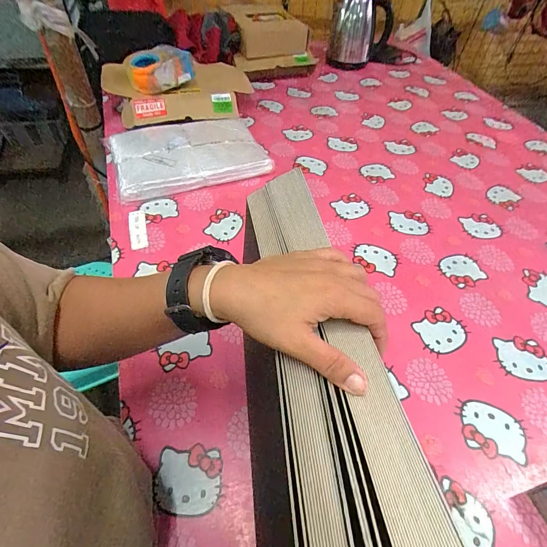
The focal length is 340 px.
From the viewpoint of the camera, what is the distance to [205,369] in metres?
0.496

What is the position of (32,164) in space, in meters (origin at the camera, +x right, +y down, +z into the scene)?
(-1.324, -0.598, 1.866)

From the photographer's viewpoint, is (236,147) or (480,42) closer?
(236,147)

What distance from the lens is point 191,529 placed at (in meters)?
0.377

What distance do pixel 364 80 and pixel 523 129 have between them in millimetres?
522

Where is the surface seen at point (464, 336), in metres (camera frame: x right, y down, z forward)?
(0.307, 0.101, 0.546)

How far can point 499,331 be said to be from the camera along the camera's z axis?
0.554 metres

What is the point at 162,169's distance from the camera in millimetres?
725

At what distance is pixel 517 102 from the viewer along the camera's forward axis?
2164mm

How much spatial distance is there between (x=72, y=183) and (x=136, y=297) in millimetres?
1835

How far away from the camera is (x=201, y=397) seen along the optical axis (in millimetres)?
469

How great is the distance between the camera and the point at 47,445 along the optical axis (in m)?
0.197

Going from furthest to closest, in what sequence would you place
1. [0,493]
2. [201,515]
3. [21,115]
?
[21,115] → [201,515] → [0,493]

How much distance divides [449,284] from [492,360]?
0.150 metres

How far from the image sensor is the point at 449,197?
778 mm

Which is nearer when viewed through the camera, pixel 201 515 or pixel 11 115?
pixel 201 515

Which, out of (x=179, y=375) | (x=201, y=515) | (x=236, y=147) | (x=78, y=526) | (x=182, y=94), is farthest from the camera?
(x=182, y=94)

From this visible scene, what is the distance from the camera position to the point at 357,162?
2.802ft

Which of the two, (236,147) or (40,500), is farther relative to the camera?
(236,147)

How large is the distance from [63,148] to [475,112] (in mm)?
1828

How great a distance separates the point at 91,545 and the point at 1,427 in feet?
0.351

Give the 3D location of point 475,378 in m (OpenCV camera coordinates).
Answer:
(0.298, 0.155, 0.501)

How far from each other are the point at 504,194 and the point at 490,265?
261 millimetres
